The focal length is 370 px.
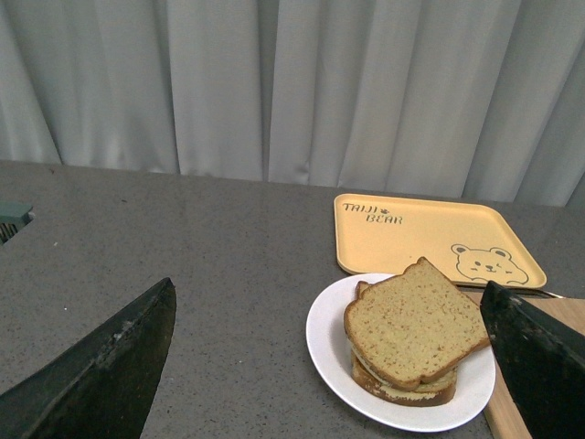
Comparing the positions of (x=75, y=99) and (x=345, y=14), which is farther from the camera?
(x=75, y=99)

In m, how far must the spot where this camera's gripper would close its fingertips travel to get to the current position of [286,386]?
0.31

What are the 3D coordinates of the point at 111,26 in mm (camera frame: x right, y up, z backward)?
(-299, 329, -599)

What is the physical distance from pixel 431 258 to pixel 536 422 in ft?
1.71

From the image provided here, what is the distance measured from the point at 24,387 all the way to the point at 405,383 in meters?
0.33

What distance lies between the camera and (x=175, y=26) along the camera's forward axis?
0.60 meters

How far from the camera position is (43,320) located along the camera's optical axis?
1.410 ft

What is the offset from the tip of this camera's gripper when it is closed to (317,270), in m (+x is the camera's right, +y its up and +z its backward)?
(0.027, -0.048, -0.434)

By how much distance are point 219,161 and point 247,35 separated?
0.801 feet

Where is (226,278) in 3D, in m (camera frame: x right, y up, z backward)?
(-0.092, -0.074, -0.508)

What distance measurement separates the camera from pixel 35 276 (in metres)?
0.49

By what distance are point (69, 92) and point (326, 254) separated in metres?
0.59

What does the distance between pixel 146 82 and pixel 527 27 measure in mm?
662

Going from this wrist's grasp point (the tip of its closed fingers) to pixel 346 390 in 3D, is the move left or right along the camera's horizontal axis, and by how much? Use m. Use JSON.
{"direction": "right", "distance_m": 0.042}

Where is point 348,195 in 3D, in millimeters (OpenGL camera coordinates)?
(111, 58, -716)

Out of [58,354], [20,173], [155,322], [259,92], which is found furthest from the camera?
[20,173]

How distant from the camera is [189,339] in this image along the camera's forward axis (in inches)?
16.40

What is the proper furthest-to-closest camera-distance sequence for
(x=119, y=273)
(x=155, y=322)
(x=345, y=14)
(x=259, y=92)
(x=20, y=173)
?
(x=20, y=173)
(x=259, y=92)
(x=345, y=14)
(x=119, y=273)
(x=155, y=322)

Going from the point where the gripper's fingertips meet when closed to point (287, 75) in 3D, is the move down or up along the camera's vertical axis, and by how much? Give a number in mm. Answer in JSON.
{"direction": "up", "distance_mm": 276}

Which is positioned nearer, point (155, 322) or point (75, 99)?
point (155, 322)

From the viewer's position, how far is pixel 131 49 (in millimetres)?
625

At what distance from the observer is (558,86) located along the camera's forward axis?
24.52 inches

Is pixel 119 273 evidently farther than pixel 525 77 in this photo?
No

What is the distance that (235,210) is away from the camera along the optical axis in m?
0.66

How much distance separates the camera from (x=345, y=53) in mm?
616

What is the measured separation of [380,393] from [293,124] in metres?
0.49

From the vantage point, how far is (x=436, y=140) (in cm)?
69.8
